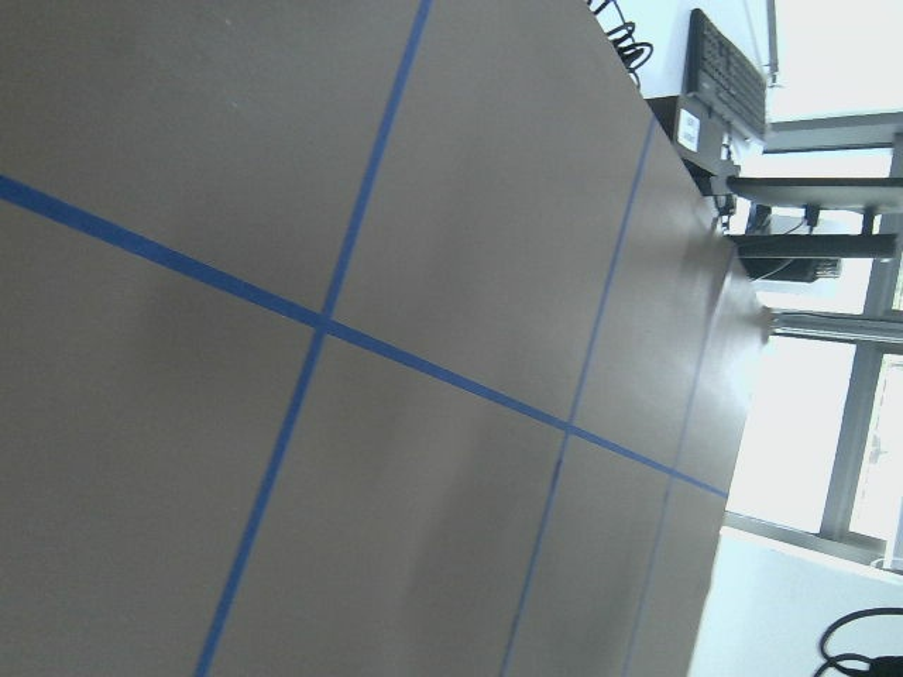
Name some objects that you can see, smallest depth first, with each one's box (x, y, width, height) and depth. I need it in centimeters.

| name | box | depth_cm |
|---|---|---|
| black cable | [711, 193, 26, 40] | 94.0 |
| black keyboard | [684, 8, 82, 132] | 101.6 |

